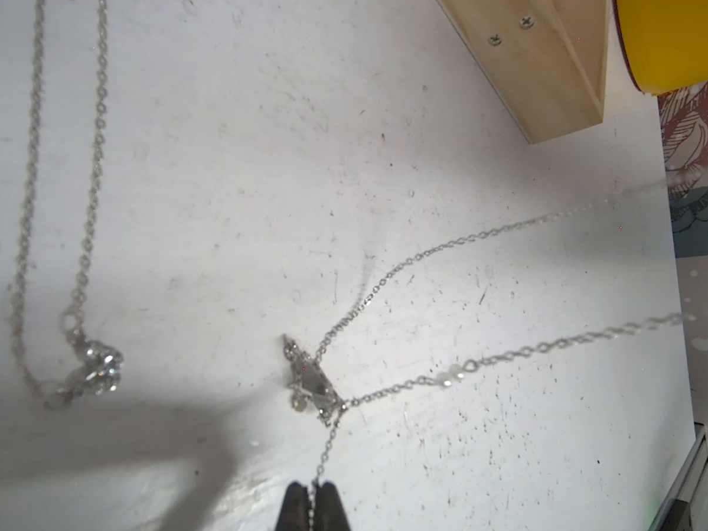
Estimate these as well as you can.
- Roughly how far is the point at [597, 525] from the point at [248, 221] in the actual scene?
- ~31.4 cm
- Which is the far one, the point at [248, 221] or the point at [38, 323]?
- The point at [248, 221]
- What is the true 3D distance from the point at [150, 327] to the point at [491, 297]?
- ~16.8 cm
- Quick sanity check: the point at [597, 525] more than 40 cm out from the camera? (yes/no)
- No
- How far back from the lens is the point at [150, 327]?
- ~9.0 cm
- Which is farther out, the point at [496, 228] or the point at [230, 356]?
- The point at [496, 228]
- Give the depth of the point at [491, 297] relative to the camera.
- ~21.0 cm
